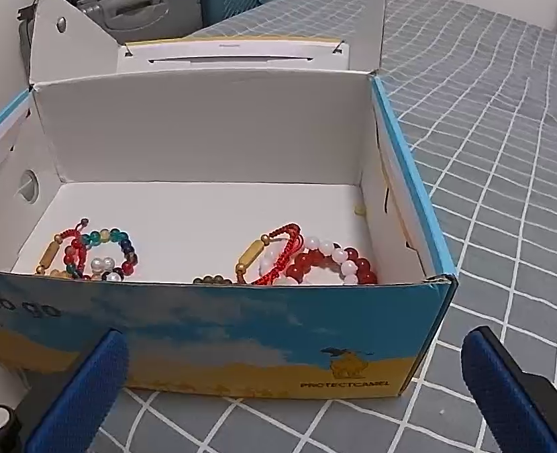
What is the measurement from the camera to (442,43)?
0.873 meters

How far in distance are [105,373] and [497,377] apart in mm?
96

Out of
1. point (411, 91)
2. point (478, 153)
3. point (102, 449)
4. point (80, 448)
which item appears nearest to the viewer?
point (80, 448)

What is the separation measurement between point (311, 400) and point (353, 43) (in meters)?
0.452

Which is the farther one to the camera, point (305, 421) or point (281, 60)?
point (281, 60)

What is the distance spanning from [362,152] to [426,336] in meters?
0.224

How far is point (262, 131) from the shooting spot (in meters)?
0.373

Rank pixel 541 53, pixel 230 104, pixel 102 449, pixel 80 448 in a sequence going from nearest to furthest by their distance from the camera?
pixel 80 448 < pixel 102 449 < pixel 230 104 < pixel 541 53

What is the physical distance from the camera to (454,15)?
3.239 feet

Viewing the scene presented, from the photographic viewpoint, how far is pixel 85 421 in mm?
80

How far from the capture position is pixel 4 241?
316mm

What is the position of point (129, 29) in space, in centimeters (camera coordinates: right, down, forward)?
(-35.6, -45.9, 84.8)

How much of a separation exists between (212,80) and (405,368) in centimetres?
27.5

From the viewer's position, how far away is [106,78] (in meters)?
0.340

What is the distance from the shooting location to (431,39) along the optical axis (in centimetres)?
88.8

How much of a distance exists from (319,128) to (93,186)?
24.4 centimetres

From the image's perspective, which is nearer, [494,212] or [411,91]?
[494,212]

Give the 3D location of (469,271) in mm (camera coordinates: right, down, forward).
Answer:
(157, 38, 316)

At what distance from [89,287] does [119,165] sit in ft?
0.845

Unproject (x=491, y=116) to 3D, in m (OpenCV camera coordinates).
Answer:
(0.338, -0.175, 0.581)

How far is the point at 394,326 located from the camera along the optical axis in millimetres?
187

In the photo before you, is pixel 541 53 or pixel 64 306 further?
pixel 541 53

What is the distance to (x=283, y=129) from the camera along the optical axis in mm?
371
